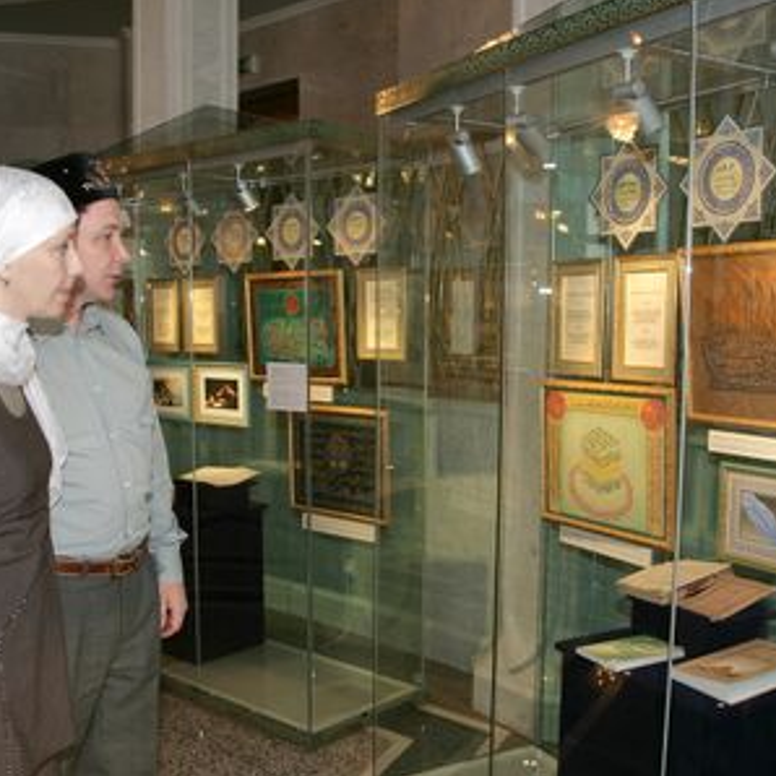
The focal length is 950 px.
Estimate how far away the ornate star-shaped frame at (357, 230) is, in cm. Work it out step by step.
Endpoints: (353, 188), (353, 264)
Real size ~ 29.0 cm
Apparent size = 264 - 188 = 76 px
Depth = focal length * real size / apparent size = 950 * 29.0 / 76 = 362.5 cm
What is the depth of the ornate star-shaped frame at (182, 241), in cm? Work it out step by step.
Endpoints: (185, 217), (185, 272)
Real size ~ 23.8 cm
Apparent size = 272 - 217 = 55 px
Depth = focal length * real size / apparent size = 950 * 23.8 / 55 = 411.1 cm
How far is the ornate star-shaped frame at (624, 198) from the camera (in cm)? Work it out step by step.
Endpoints: (627, 148), (627, 249)
Real size ~ 27.1 cm
Apparent size = 249 - 148 = 101 px
Depth = focal length * real size / apparent size = 950 * 27.1 / 101 = 254.9 cm
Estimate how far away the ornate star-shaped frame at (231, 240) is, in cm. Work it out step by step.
Endpoints: (234, 209), (234, 272)
Real size ~ 26.6 cm
Apparent size = 272 - 209 = 63 px
Depth = focal length * real size / apparent size = 950 * 26.6 / 63 = 401.1 cm
